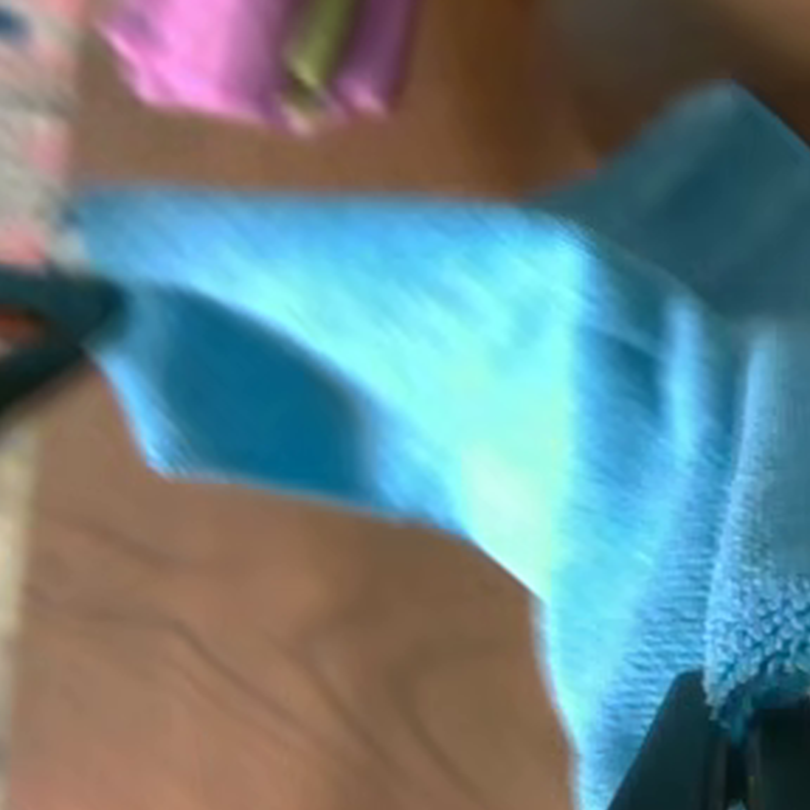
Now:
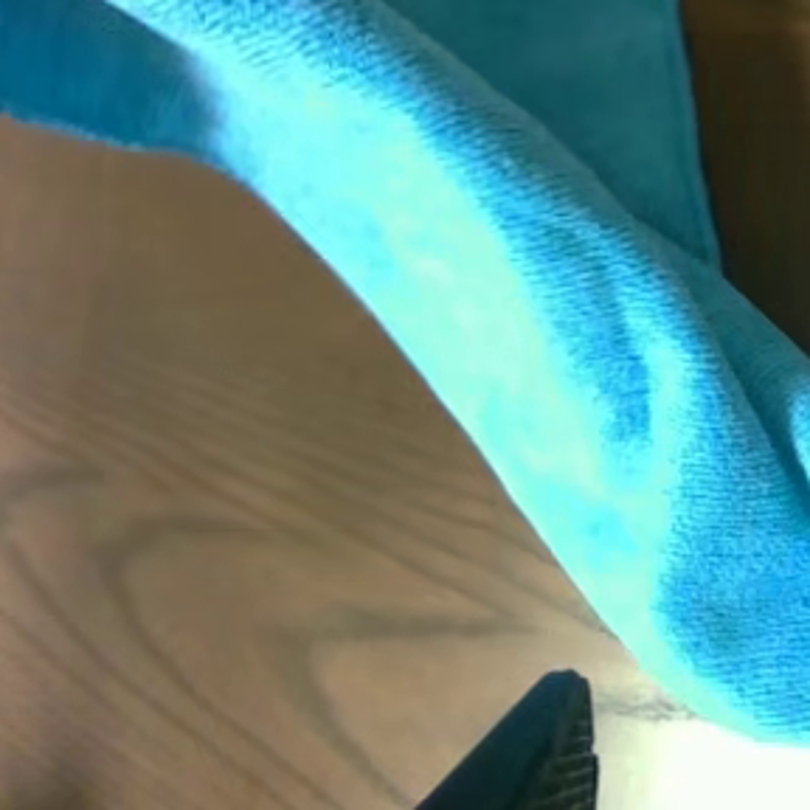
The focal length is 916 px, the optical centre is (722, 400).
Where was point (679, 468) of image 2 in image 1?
moved
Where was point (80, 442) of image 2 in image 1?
[369, 581]
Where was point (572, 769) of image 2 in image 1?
on the gripper
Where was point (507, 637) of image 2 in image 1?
hidden
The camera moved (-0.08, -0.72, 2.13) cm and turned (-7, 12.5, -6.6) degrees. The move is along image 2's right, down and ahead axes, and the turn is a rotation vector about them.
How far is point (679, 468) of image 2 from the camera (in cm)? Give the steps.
Match in image 1: it moved, so can't triangulate
Depth ≈ 20.2 cm
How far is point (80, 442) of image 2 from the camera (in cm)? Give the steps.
Match in image 1: (369, 581)
Lens distortion: too large to triangulate
Depth ≈ 37.7 cm
